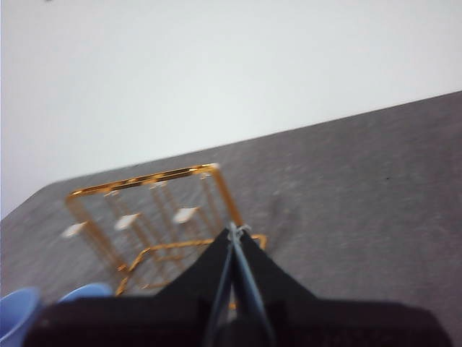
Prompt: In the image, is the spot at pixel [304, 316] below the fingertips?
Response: Yes

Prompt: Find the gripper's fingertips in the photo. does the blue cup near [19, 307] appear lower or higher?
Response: Lower

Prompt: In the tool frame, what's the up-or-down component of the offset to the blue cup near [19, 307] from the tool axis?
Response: Down: 23.1 cm

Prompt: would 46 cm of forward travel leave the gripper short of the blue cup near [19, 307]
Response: No

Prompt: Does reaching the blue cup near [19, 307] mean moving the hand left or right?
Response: Left

